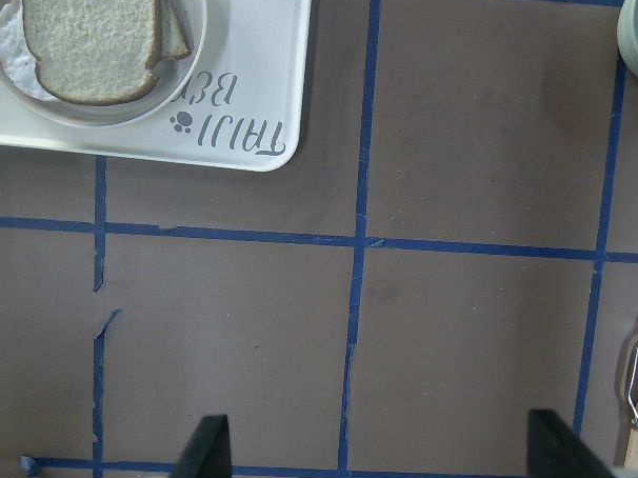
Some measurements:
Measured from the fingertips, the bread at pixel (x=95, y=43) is 39.3 centimetres away.
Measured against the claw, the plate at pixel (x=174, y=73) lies left.
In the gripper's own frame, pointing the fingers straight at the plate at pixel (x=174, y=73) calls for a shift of 16.1 centimetres to the left and 18.1 centimetres up.
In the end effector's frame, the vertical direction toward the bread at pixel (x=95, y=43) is up.
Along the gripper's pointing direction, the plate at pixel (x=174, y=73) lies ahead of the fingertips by 30.2 centimetres.
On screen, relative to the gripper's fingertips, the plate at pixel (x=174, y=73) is higher.
